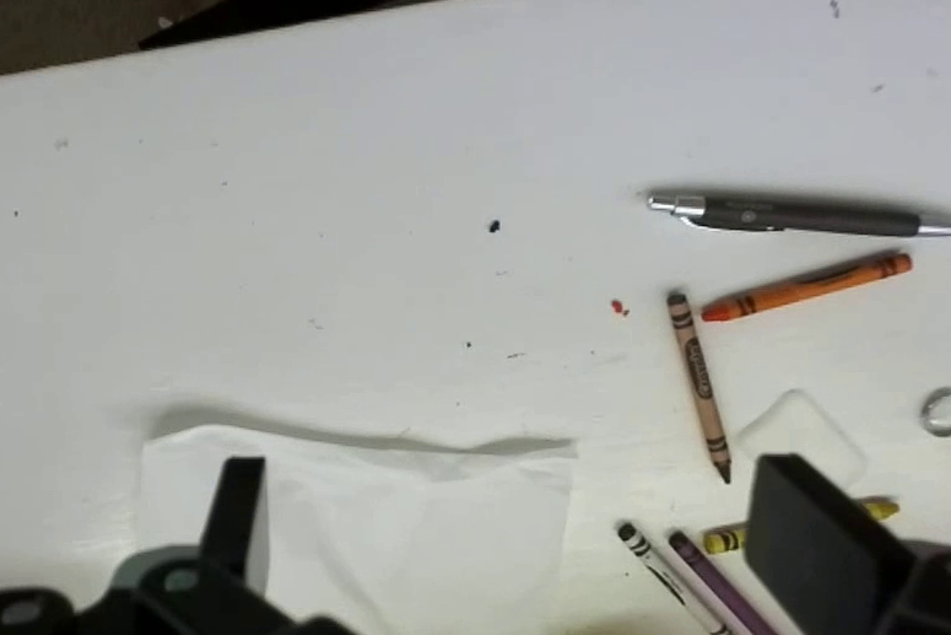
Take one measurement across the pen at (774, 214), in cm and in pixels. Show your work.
Real size ≈ 12.6 cm
Edges: (652, 209), (950, 223)
Size in pixels = √((950 - 652)² + (223 - 209)²) = 298 px
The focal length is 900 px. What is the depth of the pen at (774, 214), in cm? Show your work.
Distance from the camera = focal length · real size / size in pixels = 900 · 12.6 / 298 = 38.1 cm
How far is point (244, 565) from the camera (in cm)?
12.6
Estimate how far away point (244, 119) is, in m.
0.393
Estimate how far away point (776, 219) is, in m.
0.381
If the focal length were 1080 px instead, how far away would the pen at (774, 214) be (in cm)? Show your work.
Distance from the camera = focal length · real size / size in pixels = 1080 · 12.6 / 298 = 45.7 cm
